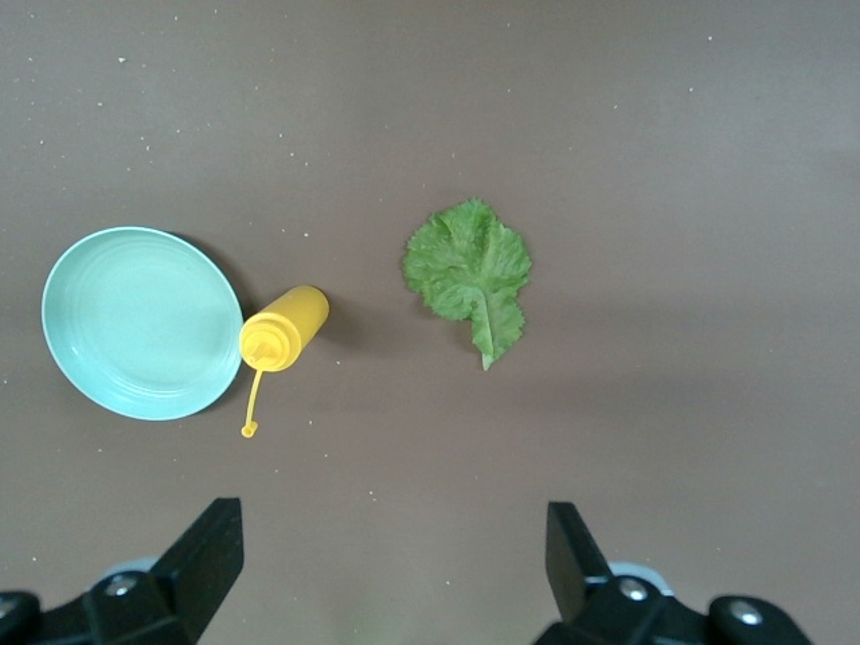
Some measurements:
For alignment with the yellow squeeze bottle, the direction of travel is left.
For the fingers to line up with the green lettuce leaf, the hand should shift 47 millimeters to the right.
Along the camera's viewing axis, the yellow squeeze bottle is 386 millimeters out.
